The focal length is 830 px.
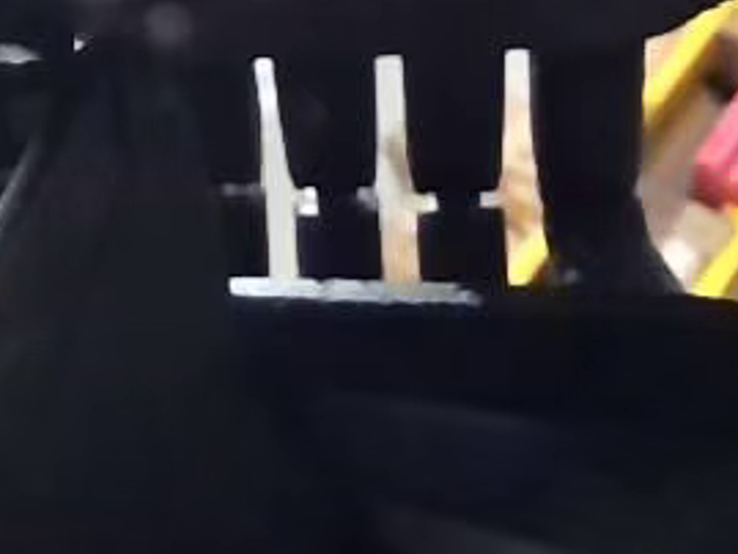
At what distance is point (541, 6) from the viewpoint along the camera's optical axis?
7.0 centimetres

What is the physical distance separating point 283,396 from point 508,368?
0.073 ft

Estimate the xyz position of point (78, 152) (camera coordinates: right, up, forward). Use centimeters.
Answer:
(-2.1, 0.9, 5.8)

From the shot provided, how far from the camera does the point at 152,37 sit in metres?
0.061

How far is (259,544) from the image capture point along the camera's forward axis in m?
0.077

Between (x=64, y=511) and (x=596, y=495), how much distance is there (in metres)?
0.048

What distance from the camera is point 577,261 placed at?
10.1cm

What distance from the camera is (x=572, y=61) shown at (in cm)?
8.5

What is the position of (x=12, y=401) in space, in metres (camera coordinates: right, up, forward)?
(-0.025, -0.009, 0.057)

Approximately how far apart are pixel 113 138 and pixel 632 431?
0.056 meters

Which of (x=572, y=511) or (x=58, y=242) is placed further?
(x=572, y=511)

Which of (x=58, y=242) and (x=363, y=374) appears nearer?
(x=58, y=242)

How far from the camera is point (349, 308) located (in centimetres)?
8.6

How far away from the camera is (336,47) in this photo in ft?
0.248

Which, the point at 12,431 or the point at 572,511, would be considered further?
the point at 572,511

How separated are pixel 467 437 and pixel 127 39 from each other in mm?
49

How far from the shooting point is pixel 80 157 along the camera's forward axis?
0.191 feet

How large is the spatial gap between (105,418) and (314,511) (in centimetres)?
2.7

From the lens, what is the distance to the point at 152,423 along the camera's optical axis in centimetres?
6.6

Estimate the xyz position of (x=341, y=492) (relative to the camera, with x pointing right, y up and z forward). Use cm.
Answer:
(-0.3, -2.1, 8.3)
